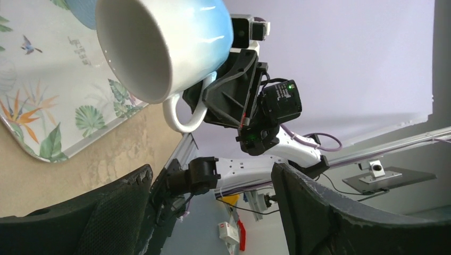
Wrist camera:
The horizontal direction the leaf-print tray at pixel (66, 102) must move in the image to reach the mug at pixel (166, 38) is right.
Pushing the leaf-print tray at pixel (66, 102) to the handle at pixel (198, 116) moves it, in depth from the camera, closer
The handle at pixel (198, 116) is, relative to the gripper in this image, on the left.
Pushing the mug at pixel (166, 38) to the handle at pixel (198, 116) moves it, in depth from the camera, farther
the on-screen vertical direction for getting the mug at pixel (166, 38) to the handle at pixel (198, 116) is down
